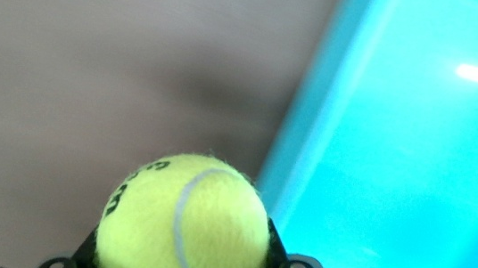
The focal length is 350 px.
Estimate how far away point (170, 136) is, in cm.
32.7
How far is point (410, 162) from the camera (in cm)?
33.0
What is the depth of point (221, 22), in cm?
30.1
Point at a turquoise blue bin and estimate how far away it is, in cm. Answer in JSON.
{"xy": [377, 177], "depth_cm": 33.5}
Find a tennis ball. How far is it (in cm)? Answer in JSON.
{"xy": [184, 236], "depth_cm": 10.7}
